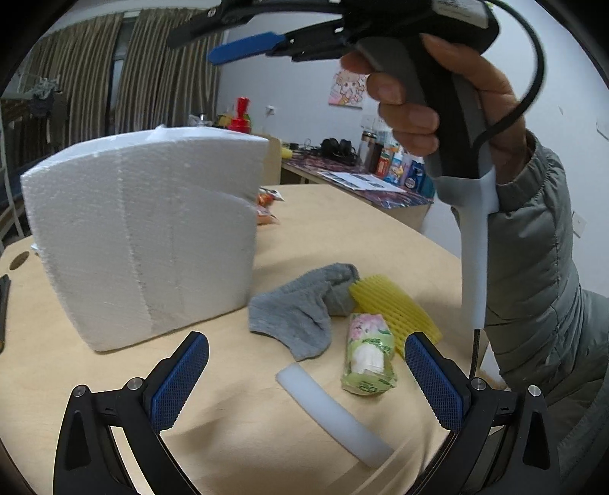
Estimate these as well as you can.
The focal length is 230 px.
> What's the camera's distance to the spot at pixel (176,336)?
178 mm
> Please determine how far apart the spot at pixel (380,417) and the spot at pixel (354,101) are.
1501 mm
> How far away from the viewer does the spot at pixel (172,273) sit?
149 mm
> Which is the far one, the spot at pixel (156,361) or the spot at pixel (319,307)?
the spot at pixel (319,307)
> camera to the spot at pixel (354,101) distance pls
1139 mm
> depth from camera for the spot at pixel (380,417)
151 mm
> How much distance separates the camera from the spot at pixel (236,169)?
140 mm
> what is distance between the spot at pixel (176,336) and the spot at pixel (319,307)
133 mm
